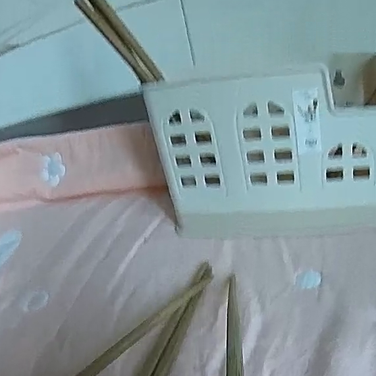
The white utensil holder located at column 272, row 159 is at a depth of 0.32 meters.
Of the spot at pixel column 216, row 309 and the spot at pixel column 62, row 278, the one nearer the lens is the spot at pixel column 216, row 309.
The spot at pixel column 152, row 227 is more remote from the camera than the spot at pixel column 224, row 294 by 0.12 meters.
The distance from the camera to the spot at pixel column 273, row 362 comes out to 0.22 meters.
From where the picture was taken, the spot at pixel column 241, row 92 is about 0.30 meters away.
A string stretched from the spot at pixel column 216, row 309 to the white utensil holder located at column 272, row 159 would measure 0.13 meters.
Judging by eye, the spot at pixel column 130, row 299 is 0.30 meters from the camera.
Taking depth into account, the spot at pixel column 152, row 227 and the spot at pixel column 62, row 278 are 0.10 meters apart.
